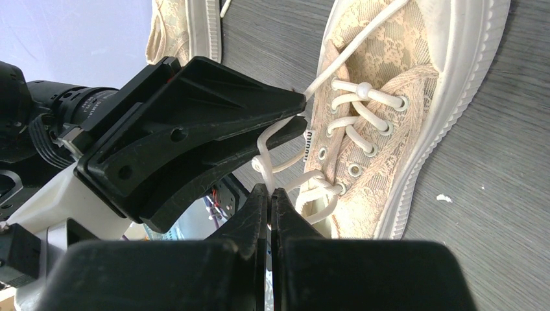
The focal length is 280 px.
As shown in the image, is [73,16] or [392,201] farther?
[73,16]

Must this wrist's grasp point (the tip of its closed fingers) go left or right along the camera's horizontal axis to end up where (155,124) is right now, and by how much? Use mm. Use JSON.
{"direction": "left", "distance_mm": 64}

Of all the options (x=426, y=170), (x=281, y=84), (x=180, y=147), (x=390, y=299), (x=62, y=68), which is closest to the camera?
(x=390, y=299)

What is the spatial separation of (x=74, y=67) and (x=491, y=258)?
732 millimetres

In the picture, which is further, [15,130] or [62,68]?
[62,68]

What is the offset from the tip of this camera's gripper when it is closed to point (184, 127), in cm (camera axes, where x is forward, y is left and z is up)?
(0.2, 4.7, 3.2)

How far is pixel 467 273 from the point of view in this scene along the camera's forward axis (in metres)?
0.204

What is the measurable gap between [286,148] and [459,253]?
19.6cm

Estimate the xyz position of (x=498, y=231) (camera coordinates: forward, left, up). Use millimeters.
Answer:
(179, -143, -48)

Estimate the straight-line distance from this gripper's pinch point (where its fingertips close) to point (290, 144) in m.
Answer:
0.181

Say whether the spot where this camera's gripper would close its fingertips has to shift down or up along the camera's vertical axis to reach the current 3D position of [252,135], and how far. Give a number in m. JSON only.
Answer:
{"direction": "up", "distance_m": 0.031}

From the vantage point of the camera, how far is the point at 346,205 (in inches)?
7.25

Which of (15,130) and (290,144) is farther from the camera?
(290,144)

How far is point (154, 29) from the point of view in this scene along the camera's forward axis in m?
0.354

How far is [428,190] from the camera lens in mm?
209

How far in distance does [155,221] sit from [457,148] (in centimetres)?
19.8

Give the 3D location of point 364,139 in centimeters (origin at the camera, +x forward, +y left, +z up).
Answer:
(17.3, -5.4, 1.1)

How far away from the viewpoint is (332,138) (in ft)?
0.613

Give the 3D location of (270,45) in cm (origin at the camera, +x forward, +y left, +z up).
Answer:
(30.3, 0.7, 12.1)

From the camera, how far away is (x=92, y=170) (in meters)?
0.135

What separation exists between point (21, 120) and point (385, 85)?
219 mm

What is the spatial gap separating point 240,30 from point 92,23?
40.5 cm

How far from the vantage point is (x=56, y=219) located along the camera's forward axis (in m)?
0.136

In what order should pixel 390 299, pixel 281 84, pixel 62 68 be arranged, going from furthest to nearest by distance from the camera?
pixel 62 68
pixel 281 84
pixel 390 299

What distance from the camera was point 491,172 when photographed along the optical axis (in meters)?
0.173

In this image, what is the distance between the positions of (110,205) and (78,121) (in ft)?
0.198

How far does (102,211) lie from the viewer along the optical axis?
156 millimetres
